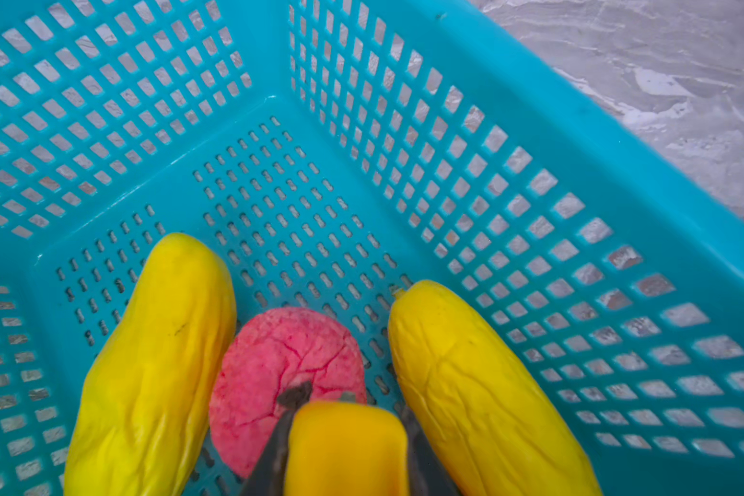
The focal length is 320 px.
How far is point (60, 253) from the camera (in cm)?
20.1
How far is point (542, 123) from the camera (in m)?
0.099
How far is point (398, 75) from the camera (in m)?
0.136
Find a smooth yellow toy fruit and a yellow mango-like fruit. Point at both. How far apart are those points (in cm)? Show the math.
Smooth yellow toy fruit: pixel (144, 413), depth ≈ 12.6 cm
Yellow mango-like fruit: pixel (345, 483), depth ≈ 6.9 cm
Offset across the image ≈ 7.9 cm
Depth offset = 12.6 - 6.9 = 5.7 cm
Distance = sqrt(offset across the image^2 + depth offset^2) = sqrt(7.9^2 + 5.7^2) = 9.7 cm
